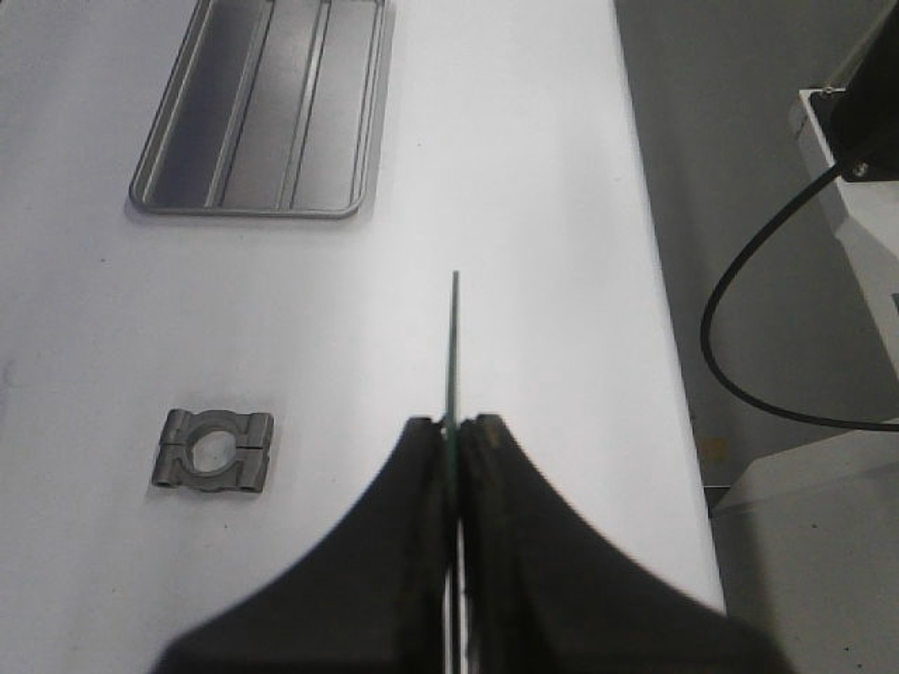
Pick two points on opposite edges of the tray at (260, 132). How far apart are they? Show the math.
True span ≈ 14.5 cm
Edges: (160, 104), (373, 110)
Span in pixels = √((373 - 160)² + (110 - 104)²) = 213 px
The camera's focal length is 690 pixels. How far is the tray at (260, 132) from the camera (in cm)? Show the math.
Distance from the camera = focal length × true span / span in pixels = 690 × 14.5 / 213 = 47.0 cm
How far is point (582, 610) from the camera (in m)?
0.062
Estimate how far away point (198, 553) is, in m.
0.326
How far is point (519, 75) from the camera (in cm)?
50.8
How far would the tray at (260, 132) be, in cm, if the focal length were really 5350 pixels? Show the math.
Distance from the camera = focal length × true span / span in pixels = 5350 × 14.5 / 213 = 364.2 cm
